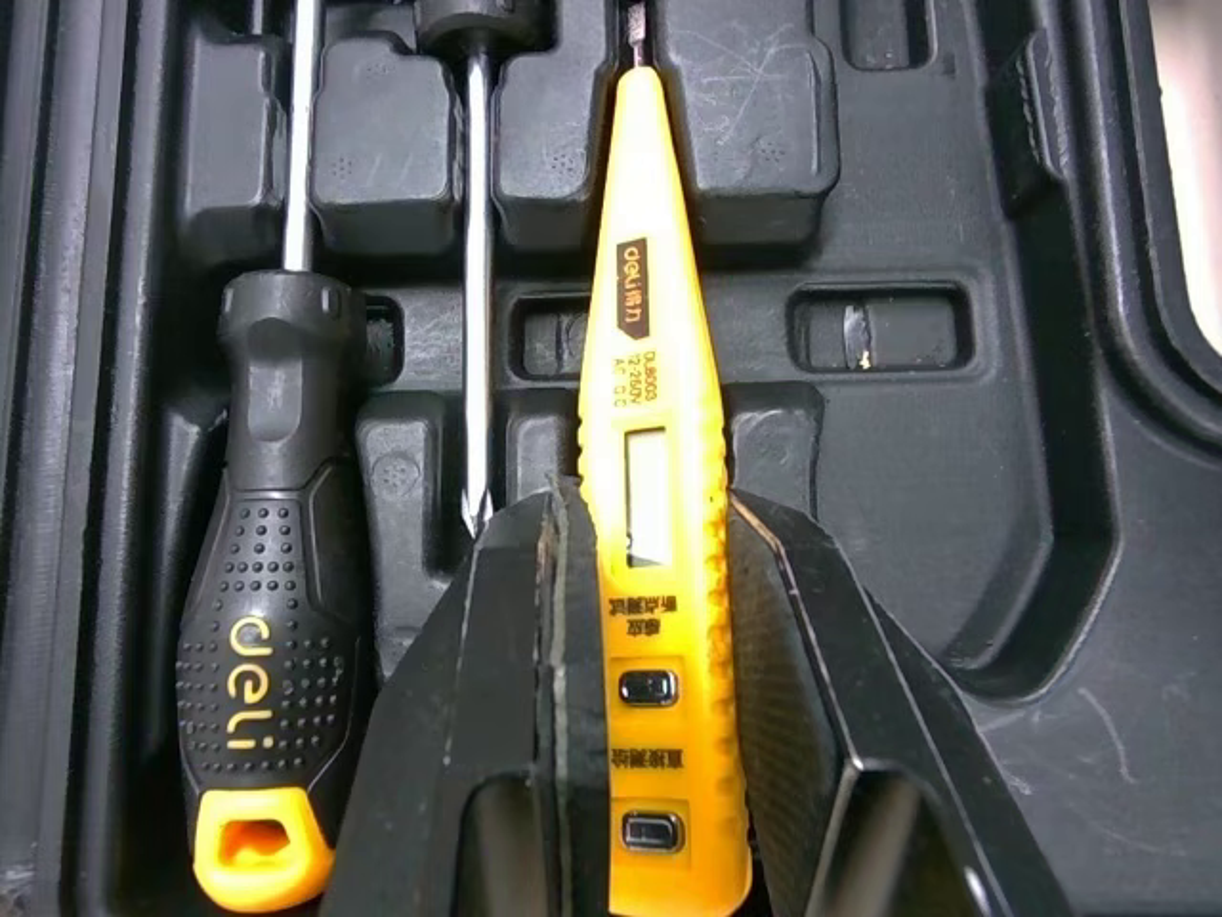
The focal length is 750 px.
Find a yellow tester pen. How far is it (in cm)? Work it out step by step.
Location: (650, 442)
Edge pixels: (581, 465), (724, 456)
Span in pixels = sqrt((724 - 581)**2 + (465 - 456)**2) = 143 px
Real span ~ 1.9 cm
Depth = focal length * real span / span in pixels = 750 * 1.9 / 143 = 10.0 cm
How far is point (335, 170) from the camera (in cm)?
10.5
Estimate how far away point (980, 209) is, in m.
0.113
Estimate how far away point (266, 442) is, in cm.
9.9
